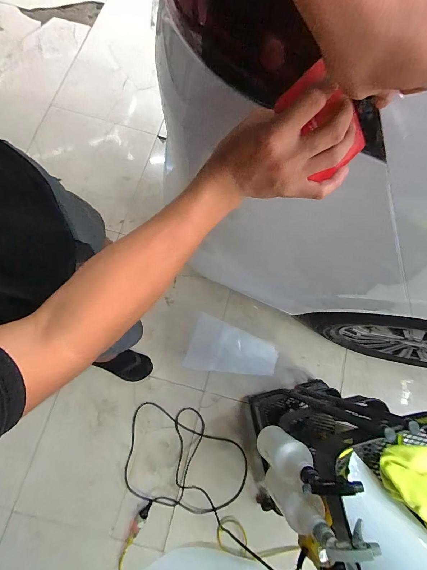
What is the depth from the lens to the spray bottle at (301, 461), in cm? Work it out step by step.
Edges: (260, 431), (354, 495)
Actual size parallel to the image plane: about 24.8 cm
Size in pixels = sqrt((354 - 260)^2 + (495 - 431)^2) = 114 px
Focal length: about 280 px
Distance from the camera = focal length * actual size / size in pixels = 280 * 24.8 / 114 = 60.9 cm
